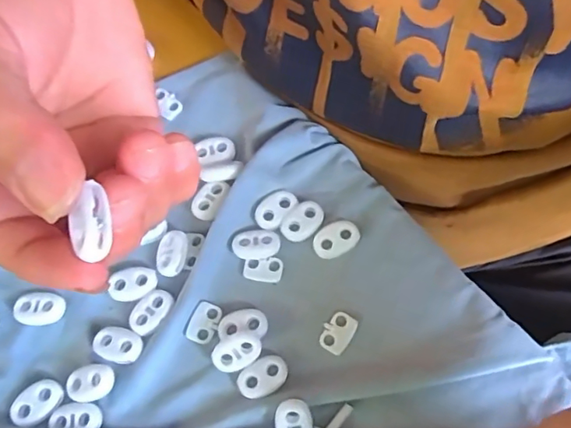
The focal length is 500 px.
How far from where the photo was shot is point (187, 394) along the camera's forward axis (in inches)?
8.54

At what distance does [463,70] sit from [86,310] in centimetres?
19.4

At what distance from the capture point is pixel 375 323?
222 mm

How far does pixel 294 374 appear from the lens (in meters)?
0.215

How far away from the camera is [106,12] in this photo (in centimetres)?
18.8

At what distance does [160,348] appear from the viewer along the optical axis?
0.735 ft

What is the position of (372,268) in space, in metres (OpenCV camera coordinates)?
(0.042, 0.026, 0.232)

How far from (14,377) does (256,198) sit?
0.134 m

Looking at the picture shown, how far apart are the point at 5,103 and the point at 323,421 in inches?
6.34

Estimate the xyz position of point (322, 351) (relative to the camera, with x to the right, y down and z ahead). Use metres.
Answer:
(0.017, 0.062, 0.219)

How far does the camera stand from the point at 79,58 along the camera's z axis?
18.4cm

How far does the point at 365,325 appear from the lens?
222 millimetres

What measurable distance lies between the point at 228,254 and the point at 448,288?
104mm

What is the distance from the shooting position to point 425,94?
7.68 inches

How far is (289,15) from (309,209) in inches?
3.34

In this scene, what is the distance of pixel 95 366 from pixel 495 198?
212 mm

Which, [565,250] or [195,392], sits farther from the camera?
[565,250]

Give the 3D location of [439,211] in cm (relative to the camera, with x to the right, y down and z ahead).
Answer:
(8.4, -0.1, 26.7)

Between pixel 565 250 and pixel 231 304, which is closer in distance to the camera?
pixel 231 304

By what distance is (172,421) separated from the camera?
21.3 centimetres
